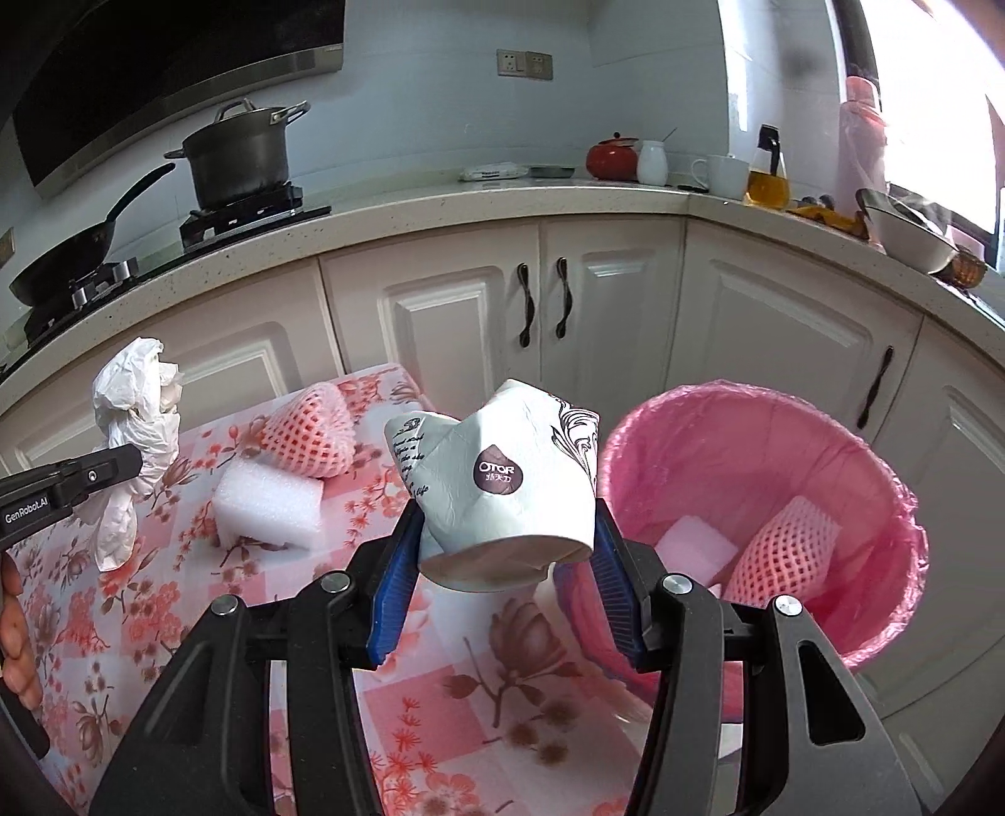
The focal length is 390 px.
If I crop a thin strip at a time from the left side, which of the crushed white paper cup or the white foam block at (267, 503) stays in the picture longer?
the crushed white paper cup
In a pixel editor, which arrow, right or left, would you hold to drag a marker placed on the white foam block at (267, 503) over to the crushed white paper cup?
right
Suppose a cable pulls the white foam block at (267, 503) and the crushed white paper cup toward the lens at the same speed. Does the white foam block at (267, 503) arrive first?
no
